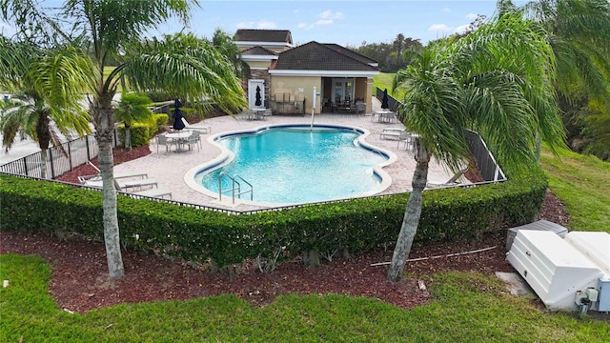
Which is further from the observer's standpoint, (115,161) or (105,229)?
(115,161)

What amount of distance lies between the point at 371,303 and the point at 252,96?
24660 millimetres

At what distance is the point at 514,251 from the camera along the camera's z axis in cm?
735

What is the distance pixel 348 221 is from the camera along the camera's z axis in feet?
23.7

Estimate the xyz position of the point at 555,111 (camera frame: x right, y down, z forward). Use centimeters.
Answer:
(371, -88, 604)

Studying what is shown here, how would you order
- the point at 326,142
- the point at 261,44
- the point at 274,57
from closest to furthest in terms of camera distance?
1. the point at 326,142
2. the point at 274,57
3. the point at 261,44

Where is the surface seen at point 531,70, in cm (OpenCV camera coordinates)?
(328, -146, 590)

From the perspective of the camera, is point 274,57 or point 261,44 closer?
point 274,57

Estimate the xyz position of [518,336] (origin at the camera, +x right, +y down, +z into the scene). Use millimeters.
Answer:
(2895, 2238, 5512)

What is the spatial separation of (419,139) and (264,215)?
287 cm

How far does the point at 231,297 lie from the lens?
621cm

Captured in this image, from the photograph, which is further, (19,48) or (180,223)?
(180,223)

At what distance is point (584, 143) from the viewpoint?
28.2m

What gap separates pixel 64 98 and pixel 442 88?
480 centimetres

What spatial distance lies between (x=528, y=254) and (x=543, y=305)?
85 cm

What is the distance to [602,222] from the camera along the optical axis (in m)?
9.80

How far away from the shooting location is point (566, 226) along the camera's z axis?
955 cm

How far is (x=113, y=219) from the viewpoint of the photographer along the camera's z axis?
669 centimetres

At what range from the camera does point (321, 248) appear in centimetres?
720

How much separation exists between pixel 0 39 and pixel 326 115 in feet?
75.5

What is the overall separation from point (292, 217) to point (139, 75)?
3.25 meters

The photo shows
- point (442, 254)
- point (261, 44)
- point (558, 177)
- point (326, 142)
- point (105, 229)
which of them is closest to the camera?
point (105, 229)

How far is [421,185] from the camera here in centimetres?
639
